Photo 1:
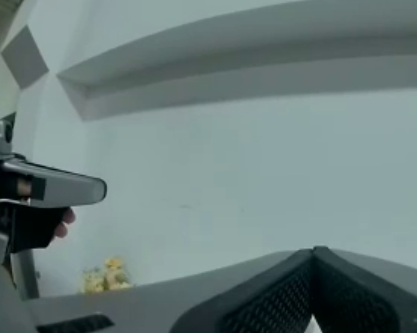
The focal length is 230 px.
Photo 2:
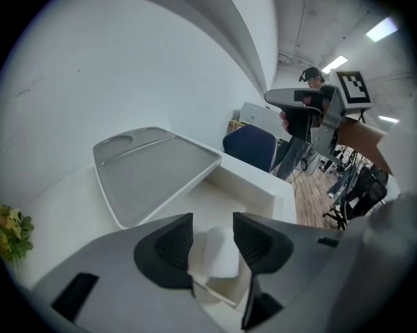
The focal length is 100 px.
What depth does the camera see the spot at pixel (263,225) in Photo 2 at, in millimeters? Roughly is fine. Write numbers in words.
sixty millimetres
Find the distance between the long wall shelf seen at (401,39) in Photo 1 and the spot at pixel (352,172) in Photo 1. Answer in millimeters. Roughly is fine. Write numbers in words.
three hundred sixty-eight millimetres
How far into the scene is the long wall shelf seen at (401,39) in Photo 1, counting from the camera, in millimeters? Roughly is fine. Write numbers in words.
three hundred sixty-two millimetres
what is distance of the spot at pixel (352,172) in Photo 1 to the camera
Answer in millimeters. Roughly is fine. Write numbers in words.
four hundred thirty millimetres
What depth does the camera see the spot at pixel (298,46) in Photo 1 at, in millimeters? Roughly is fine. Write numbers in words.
five hundred twelve millimetres
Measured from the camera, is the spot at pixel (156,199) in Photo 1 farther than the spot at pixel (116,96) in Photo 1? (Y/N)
N
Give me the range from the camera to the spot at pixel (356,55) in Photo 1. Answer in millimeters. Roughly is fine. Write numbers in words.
four hundred twenty-eight millimetres
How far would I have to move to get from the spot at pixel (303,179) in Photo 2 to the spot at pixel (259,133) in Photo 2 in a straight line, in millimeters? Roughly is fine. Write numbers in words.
two thousand five hundred thirty millimetres
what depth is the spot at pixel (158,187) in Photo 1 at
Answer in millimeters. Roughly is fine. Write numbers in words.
seven hundred twenty-eight millimetres
